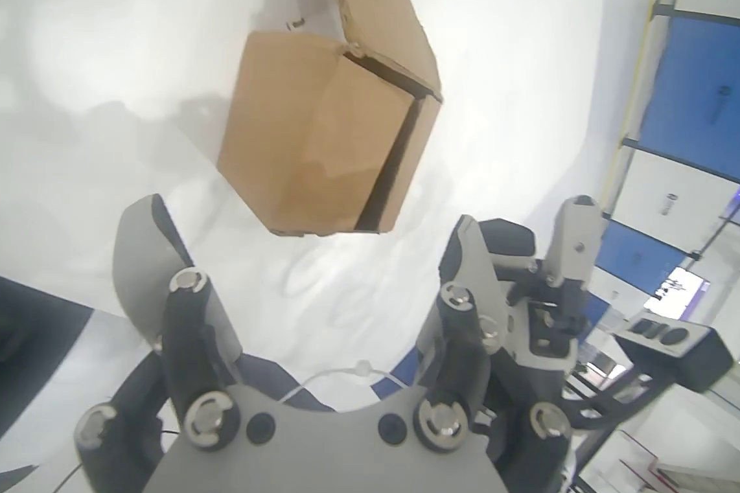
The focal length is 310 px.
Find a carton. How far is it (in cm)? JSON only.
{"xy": [330, 125], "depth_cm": 12.9}
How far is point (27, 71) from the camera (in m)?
0.123
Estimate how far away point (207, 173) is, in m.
0.190
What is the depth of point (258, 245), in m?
0.241
